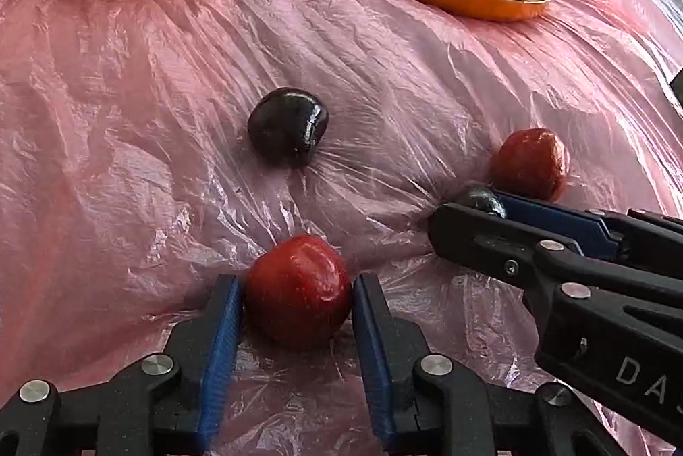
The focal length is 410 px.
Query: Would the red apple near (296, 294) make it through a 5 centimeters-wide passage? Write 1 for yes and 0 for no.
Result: 1
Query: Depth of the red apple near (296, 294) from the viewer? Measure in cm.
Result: 10.9 centimeters.
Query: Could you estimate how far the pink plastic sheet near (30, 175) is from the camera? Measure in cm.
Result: 11.7 centimeters.
